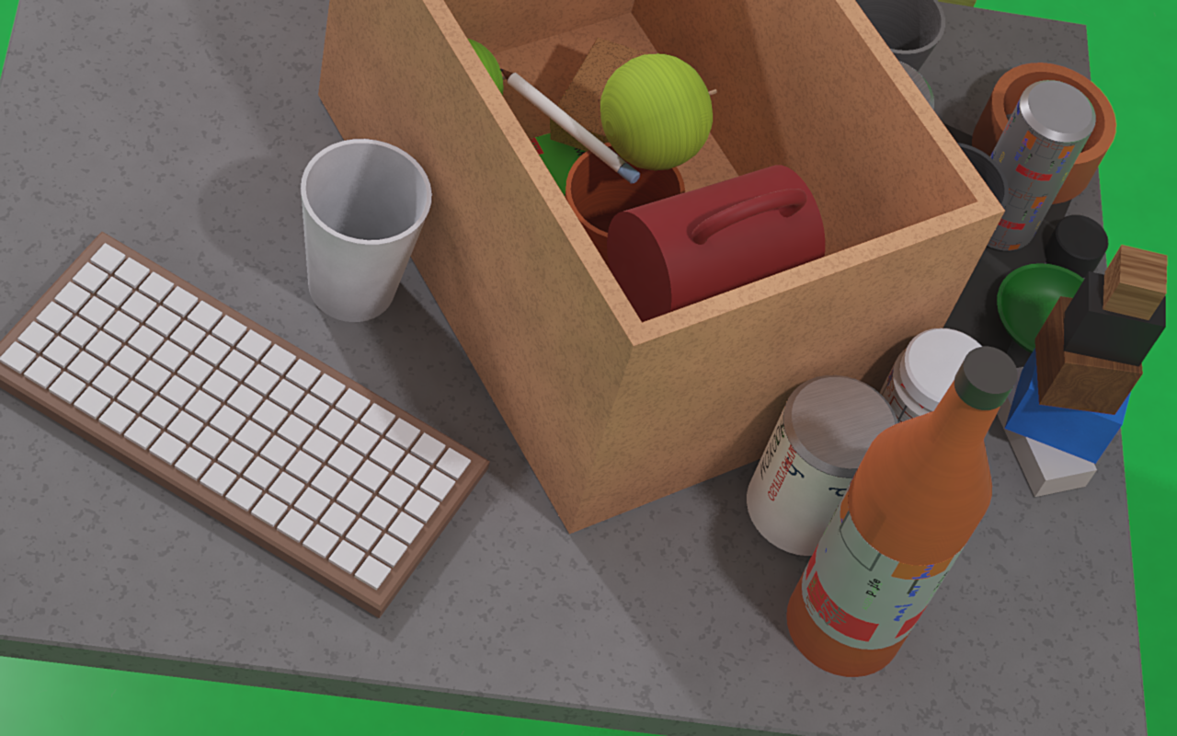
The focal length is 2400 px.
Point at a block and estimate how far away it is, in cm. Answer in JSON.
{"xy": [1108, 327], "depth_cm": 148.8}
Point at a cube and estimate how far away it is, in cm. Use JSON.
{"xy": [1135, 282], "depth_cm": 145.6}
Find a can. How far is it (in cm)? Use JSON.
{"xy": [1038, 155], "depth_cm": 161.8}
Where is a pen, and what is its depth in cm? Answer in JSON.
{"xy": [571, 126], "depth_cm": 153.6}
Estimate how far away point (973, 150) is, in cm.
162.4
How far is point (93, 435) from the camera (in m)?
1.494
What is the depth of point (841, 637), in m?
1.468
